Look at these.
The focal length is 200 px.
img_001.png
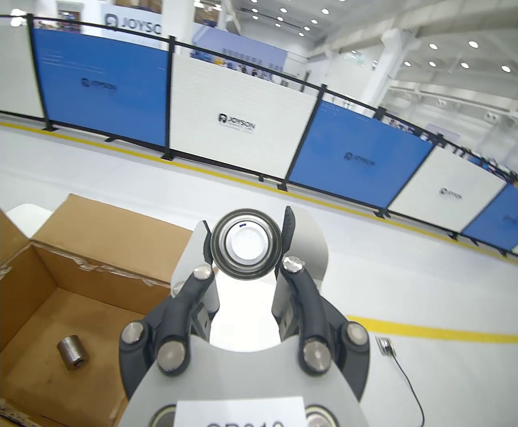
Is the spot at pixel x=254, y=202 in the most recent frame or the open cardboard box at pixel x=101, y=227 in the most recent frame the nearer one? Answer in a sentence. From the camera's viewpoint, the closer of the spot at pixel x=254, y=202 in the most recent frame and the open cardboard box at pixel x=101, y=227 in the most recent frame is the open cardboard box at pixel x=101, y=227 in the most recent frame.
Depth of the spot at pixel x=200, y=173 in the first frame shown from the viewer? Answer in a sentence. The range from the camera to the spot at pixel x=200, y=173 in the first frame shown is 7.3ft.
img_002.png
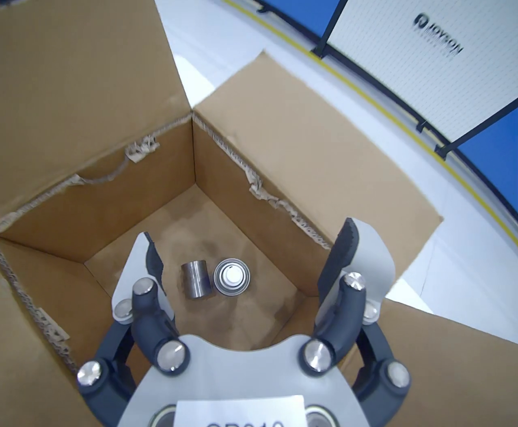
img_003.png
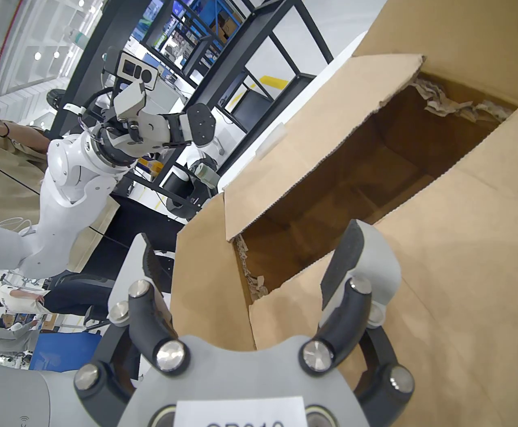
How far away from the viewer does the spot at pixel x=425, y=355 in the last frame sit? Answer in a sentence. Measured from the camera, the spot at pixel x=425, y=355 in the last frame is 0.3ft away.
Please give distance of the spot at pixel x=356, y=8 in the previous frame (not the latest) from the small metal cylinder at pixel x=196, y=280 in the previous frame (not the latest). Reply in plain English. Straight-line distance, the spot at pixel x=356, y=8 in the previous frame (not the latest) to the small metal cylinder at pixel x=196, y=280 in the previous frame (not the latest): 7.2ft.
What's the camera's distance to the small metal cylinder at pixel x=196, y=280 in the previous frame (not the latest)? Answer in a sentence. In camera coordinates, the small metal cylinder at pixel x=196, y=280 in the previous frame (not the latest) has a depth of 0.9ft.
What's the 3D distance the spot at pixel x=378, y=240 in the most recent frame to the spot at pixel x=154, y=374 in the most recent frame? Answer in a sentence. The actual distance between the spot at pixel x=378, y=240 in the most recent frame and the spot at pixel x=154, y=374 in the most recent frame is close to 0.3ft.
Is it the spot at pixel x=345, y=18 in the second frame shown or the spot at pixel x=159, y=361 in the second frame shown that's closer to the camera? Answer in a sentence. Between the spot at pixel x=345, y=18 in the second frame shown and the spot at pixel x=159, y=361 in the second frame shown, the one more in the foreground is the spot at pixel x=159, y=361 in the second frame shown.
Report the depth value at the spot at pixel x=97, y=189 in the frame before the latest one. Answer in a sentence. The depth of the spot at pixel x=97, y=189 in the frame before the latest one is 0.7ft.
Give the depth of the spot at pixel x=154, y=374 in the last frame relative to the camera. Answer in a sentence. The spot at pixel x=154, y=374 in the last frame appears at a camera distance of 0.2ft.
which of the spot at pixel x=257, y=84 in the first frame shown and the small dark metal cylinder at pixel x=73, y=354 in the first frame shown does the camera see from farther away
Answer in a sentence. From the camera's viewpoint, the farther of the spot at pixel x=257, y=84 in the first frame shown and the small dark metal cylinder at pixel x=73, y=354 in the first frame shown is the spot at pixel x=257, y=84 in the first frame shown.
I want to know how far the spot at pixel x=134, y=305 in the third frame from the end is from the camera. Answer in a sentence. The spot at pixel x=134, y=305 in the third frame from the end sits 1.4ft from the camera.
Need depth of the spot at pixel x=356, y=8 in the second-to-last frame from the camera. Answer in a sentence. The estimated depth of the spot at pixel x=356, y=8 in the second-to-last frame from the camera is 4.7ft.
